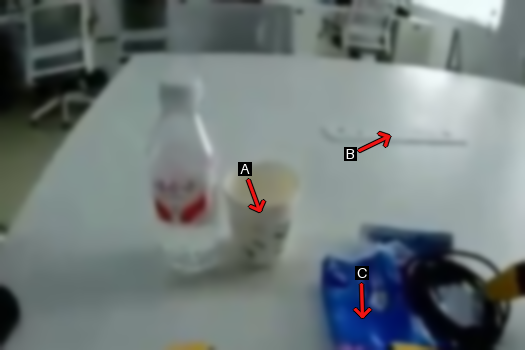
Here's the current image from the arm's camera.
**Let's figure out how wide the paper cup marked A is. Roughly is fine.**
2 in

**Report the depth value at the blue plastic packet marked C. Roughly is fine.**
11 in

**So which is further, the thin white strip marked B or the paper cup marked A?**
the thin white strip

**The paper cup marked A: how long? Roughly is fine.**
4 in

